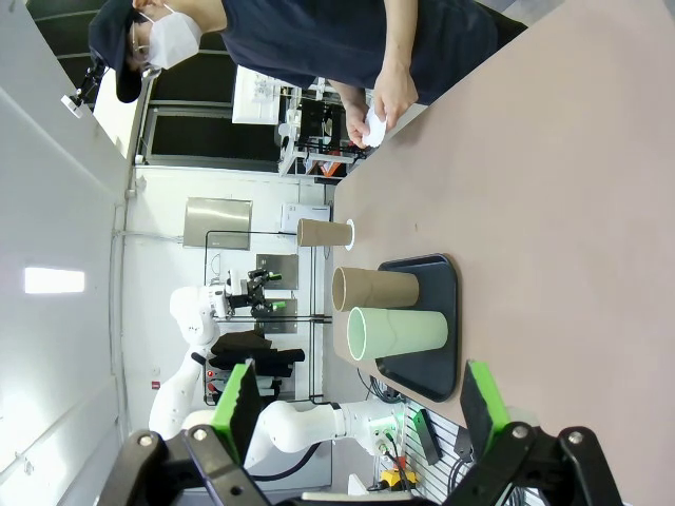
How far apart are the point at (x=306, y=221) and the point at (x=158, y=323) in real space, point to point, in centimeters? 380 centimeters
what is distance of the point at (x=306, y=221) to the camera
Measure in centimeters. 109 centimeters
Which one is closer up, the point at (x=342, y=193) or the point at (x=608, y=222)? the point at (x=608, y=222)
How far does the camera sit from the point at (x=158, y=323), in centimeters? 417 centimeters
